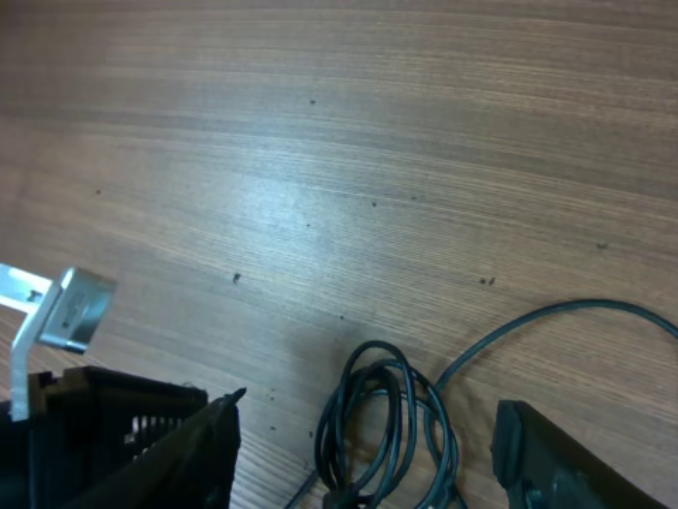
Along the camera's optical axis, how much farther is the surface at (174, 256) than the surface at (524, 239)?
5 inches
Compared with the surface at (109, 468), is the surface at (359, 357) closer to the camera?
no
Would the surface at (257, 258) be farther from the viewpoint than the surface at (555, 420)?
yes
How far does the camera sit from the surface at (358, 33)?
17 inches
For the log: distance between the surface at (358, 33) and the surface at (174, 256)?
11 inches
Can you estimate how far the surface at (257, 258) is from the surface at (109, 468)?
9 inches
